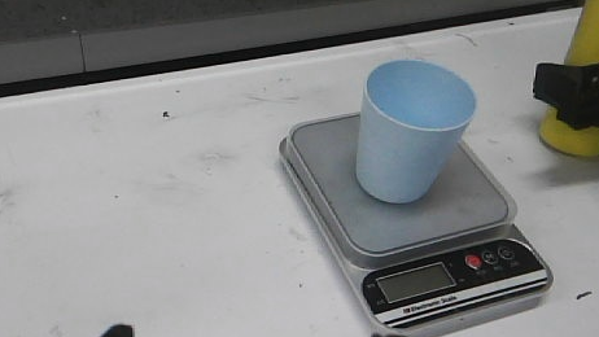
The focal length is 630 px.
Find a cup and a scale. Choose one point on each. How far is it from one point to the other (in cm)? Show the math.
Cup: at (416, 108), depth ≈ 45.9 cm
Scale: at (440, 263), depth ≈ 45.7 cm
Difference across the image ≈ 11.3 cm
Depth difference = 45.9 - 45.7 = 0.2 cm
Distance = √(difference across the image² + depth difference²) = √(11.3² + 0.2²) = 11.3 cm
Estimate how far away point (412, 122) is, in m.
0.463
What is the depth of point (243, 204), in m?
0.510
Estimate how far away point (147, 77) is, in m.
0.607
